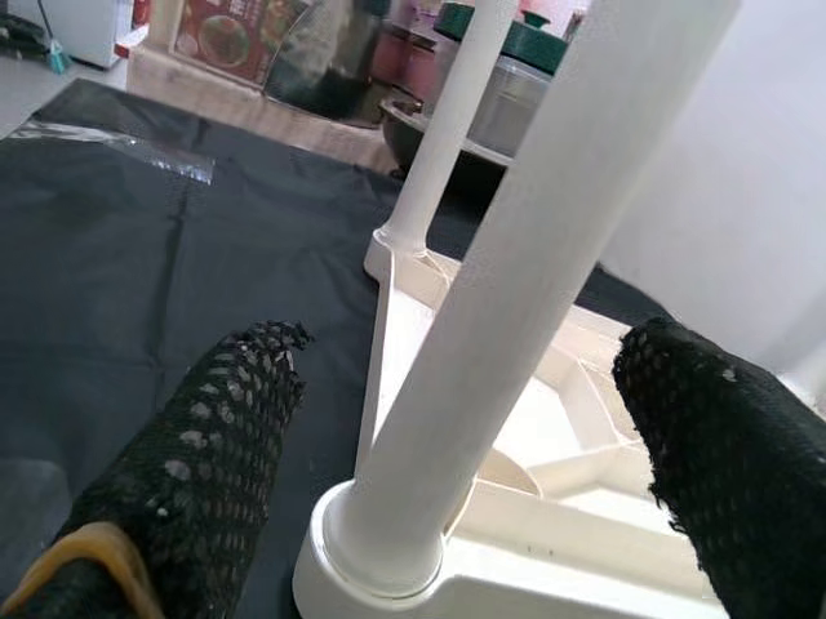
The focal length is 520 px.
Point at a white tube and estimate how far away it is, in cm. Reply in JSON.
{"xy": [638, 57], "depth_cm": 13.2}
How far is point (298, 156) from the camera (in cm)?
70.7
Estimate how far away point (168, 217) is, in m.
0.416
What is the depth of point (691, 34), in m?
0.130
